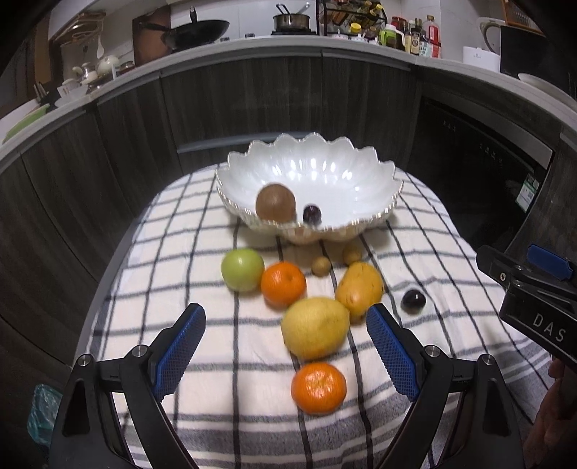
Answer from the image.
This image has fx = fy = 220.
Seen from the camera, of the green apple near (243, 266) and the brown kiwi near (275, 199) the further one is the brown kiwi.
